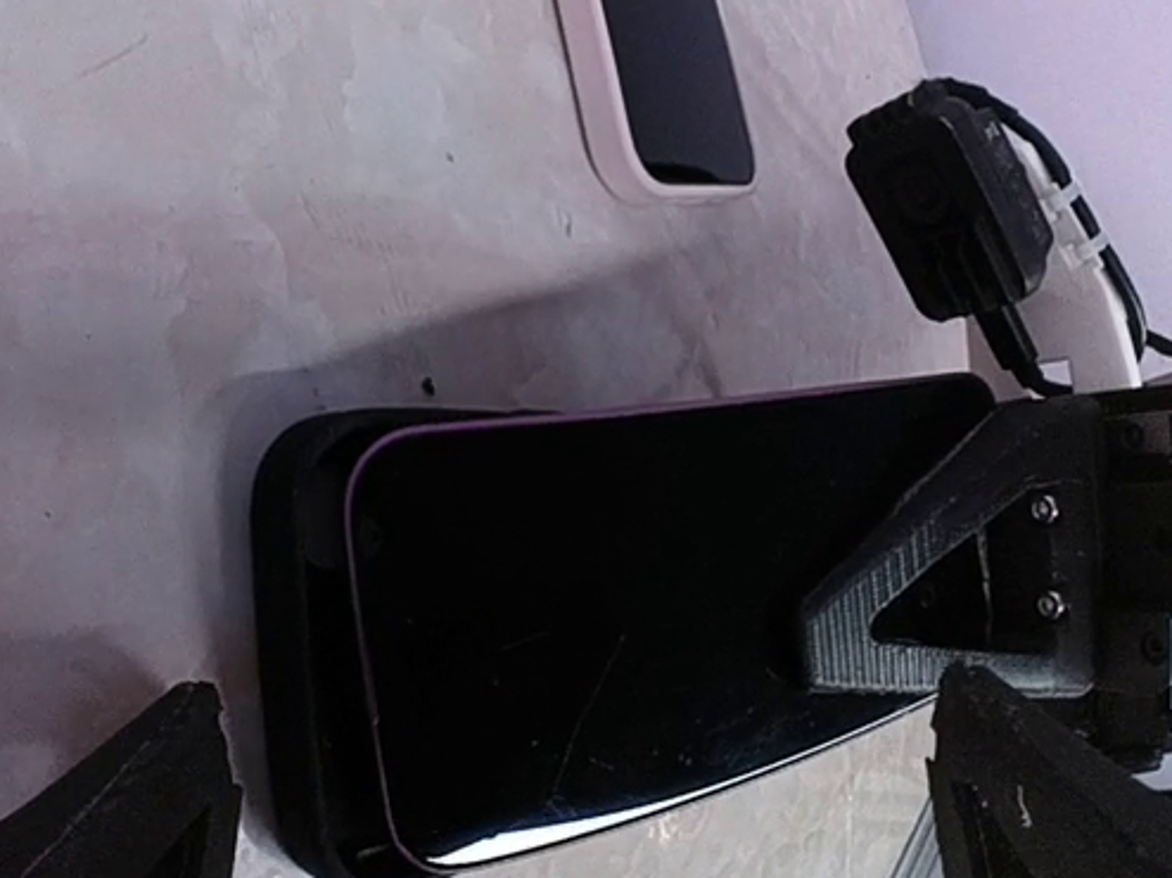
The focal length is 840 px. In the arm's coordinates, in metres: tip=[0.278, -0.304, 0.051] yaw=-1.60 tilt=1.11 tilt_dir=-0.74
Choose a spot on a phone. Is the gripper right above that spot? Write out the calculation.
Phone: pixel (639, 8)
Going straight down, the gripper lands at: (452, 713)
Gap right in the picture ≈ 0.067 m
Gap up in the picture ≈ 0.157 m
Picture right, in the arm's axes = (cos(yaw), sin(yaw)) = (cos(-1.60), sin(-1.60)) = (-0.029, -1.000)
Picture up, in the arm's axes = (-sin(yaw), cos(yaw)) = (1.000, -0.029)
Move = gap right × picture right + gap up × picture up = 0.067 × (-0.029, -1.000) + 0.157 × (1.000, -0.029) = (0.155, -0.072) m
Target = tip + move = (0.278, -0.304) + (0.155, -0.072) = (0.433, -0.376) m
Length of the move = √(0.155² + (-0.072)²) = 0.171 m
Lined up (within 0.02 m)? 0.171 ≥ 0.02, so no
